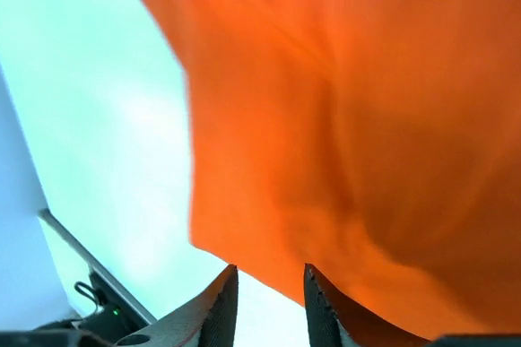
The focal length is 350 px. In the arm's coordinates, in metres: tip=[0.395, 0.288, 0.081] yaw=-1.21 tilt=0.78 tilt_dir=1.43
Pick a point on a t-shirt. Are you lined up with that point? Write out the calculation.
T-shirt: pixel (342, 161)
Spot straight below the gripper: (335, 218)
Gap right in the picture ≈ -0.001 m
Gap up in the picture ≈ 0.029 m
Picture right, in the arm's axes = (cos(yaw), sin(yaw)) = (cos(-1.21), sin(-1.21)) = (0.353, -0.936)
Picture up, in the arm's axes = (-sin(yaw), cos(yaw)) = (0.936, 0.353)
Move = gap right · picture right + gap up · picture up = -0.001 · (0.353, -0.936) + 0.029 · (0.936, 0.353) = (0.027, 0.011) m
New position = tip + move = (0.395, 0.288) + (0.027, 0.011) = (0.422, 0.299) m
Distance to move = √(0.027² + 0.011²) = 0.029 m
Lined up (within 0.02 m)? 0.029 ≥ 0.02, so no
